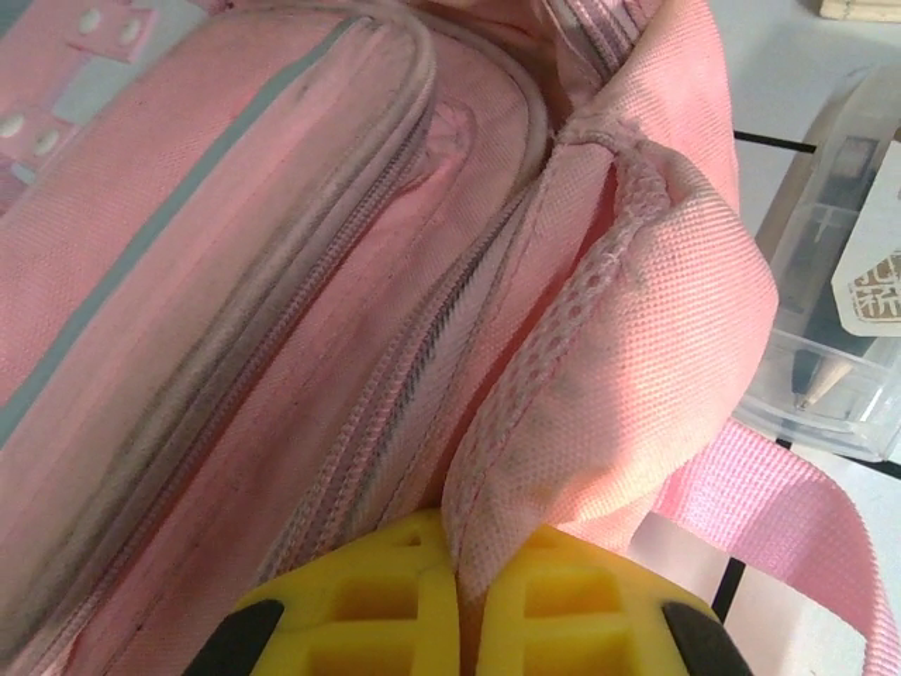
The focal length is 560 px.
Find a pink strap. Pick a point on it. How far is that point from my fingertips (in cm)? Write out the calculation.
Where the fingertips would meet: at (456, 544), depth: about 9.4 cm
Pink strap: at (746, 496), depth: about 11.8 cm
Forward = object depth - fingertip depth = 11.8 - 9.4 = 2.4 cm
Right of the fingertips: about 6.2 cm
Down from the fingertips: about -0.1 cm
Total distance = sqrt(forward^2 + right^2 + down^2) = sqrt(2.4^2 + 6.2^2 + (-0.1)^2) = 6.6 cm
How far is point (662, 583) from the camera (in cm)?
6.9
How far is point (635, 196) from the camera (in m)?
0.089
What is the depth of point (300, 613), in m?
0.063
